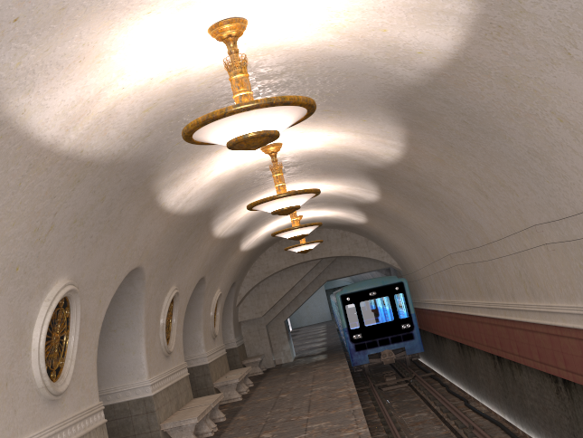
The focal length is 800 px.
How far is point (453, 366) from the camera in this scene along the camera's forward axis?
20.6 m

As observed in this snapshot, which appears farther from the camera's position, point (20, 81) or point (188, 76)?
point (188, 76)

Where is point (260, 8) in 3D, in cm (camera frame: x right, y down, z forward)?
(-22, -151, 577)

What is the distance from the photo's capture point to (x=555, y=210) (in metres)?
8.21

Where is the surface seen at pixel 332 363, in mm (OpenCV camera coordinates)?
(1151, 4124, 23044)

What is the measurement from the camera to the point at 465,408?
56.5ft

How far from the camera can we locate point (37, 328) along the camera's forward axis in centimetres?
754

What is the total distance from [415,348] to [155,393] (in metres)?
12.8

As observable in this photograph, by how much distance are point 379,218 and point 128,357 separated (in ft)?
26.4

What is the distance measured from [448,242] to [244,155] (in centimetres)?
538

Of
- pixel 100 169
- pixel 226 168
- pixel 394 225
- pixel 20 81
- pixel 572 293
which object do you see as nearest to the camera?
pixel 20 81

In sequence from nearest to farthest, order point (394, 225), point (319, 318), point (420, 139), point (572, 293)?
point (572, 293) < point (420, 139) < point (394, 225) < point (319, 318)

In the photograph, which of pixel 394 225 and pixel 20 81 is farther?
pixel 394 225

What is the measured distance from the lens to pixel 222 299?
21.5 meters

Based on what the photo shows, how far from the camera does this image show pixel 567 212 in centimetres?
793

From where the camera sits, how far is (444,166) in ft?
33.7

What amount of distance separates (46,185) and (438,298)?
14.2 metres

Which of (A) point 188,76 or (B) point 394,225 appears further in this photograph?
(B) point 394,225

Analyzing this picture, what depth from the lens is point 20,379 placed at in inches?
284

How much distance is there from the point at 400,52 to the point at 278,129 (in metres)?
1.53

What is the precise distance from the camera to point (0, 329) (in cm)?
672

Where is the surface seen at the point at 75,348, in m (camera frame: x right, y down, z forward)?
(-2.36, 1.42, 8.60)

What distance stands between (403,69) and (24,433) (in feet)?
15.6
